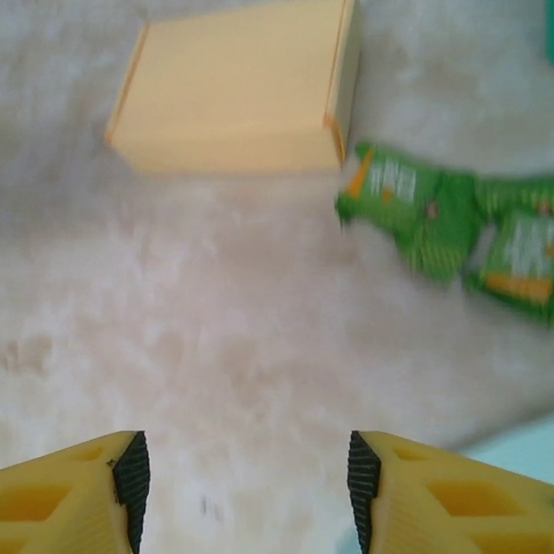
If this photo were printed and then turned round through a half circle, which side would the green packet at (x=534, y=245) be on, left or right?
left
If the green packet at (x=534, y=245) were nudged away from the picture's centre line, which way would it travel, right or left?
right
